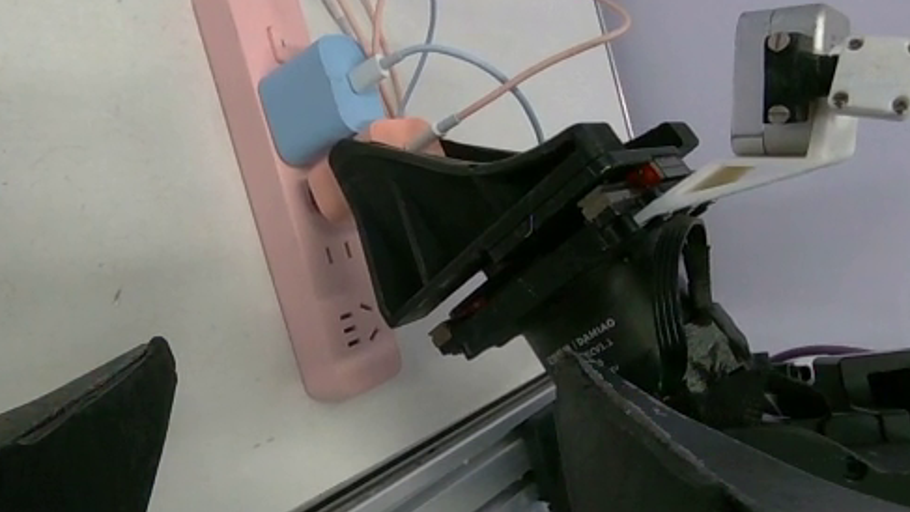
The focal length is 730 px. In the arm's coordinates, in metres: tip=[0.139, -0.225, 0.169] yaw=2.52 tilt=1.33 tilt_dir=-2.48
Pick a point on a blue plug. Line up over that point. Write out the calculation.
Blue plug: at (312, 105)
Spot straight below the gripper: (23, 420)
Error right in the picture: about 0.069 m
Error up in the picture: about 0.131 m
Picture right, in the arm's axes = (cos(yaw), sin(yaw)) = (cos(2.52), sin(2.52)) = (-0.813, 0.582)
Picture up, in the arm's axes = (-sin(yaw), cos(yaw)) = (-0.582, -0.813)
Move = error right * picture right + error up * picture up = 0.069 * (-0.813, 0.582) + 0.131 * (-0.582, -0.813) = (-0.132, -0.066) m
New position = tip + move = (0.139, -0.225) + (-0.132, -0.066) = (0.007, -0.291) m
Distance to move = sqrt((-0.132)^2 + (-0.066)^2) = 0.148 m
Lined up to begin with (within 0.02 m)? 0.148 >= 0.02, so no
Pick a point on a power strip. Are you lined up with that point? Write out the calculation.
Power strip: at (247, 6)
Spot straight below the gripper: (23, 420)
Error right in the picture: about 0.051 m
Error up in the picture: about 0.184 m
Picture right, in the arm's axes = (cos(yaw), sin(yaw)) = (cos(2.52), sin(2.52)) = (-0.813, 0.582)
Picture up, in the arm's axes = (-sin(yaw), cos(yaw)) = (-0.582, -0.813)
Move = error right * picture right + error up * picture up = 0.051 * (-0.813, 0.582) + 0.184 * (-0.582, -0.813) = (-0.149, -0.120) m
New position = tip + move = (0.139, -0.225) + (-0.149, -0.120) = (-0.010, -0.345) m
Distance to move = sqrt((-0.149)^2 + (-0.120)^2) = 0.191 m
Lined up (within 0.02 m)? 0.191 >= 0.02, so no
